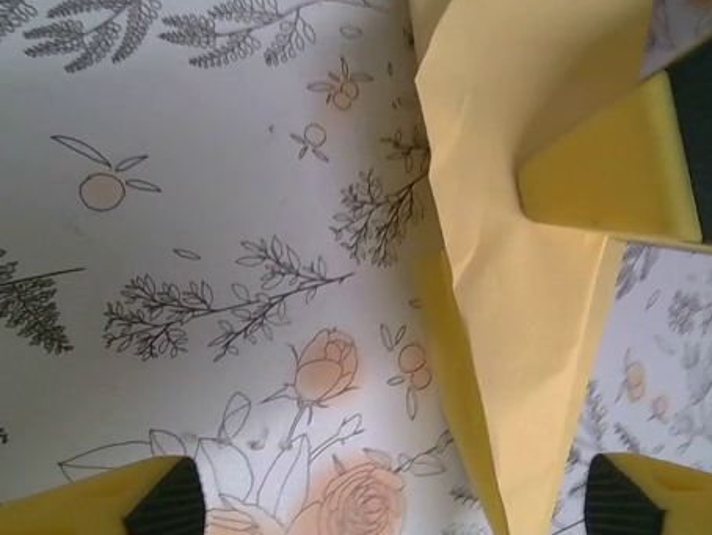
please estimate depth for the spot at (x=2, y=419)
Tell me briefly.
The depth of the spot at (x=2, y=419) is 117mm.

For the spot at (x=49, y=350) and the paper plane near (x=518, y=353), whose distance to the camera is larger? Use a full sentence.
When the spot at (x=49, y=350) and the paper plane near (x=518, y=353) are compared by camera distance, the farther is the paper plane near (x=518, y=353).

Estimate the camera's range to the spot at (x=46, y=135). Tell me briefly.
Measured from the camera, the spot at (x=46, y=135) is 123mm away.

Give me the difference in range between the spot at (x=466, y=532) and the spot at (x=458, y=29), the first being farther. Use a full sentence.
The additional distance from the camera to the spot at (x=466, y=532), beyond the spot at (x=458, y=29), is 40mm.

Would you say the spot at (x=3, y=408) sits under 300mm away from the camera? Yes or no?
Yes.

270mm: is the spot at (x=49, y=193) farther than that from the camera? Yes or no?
No.

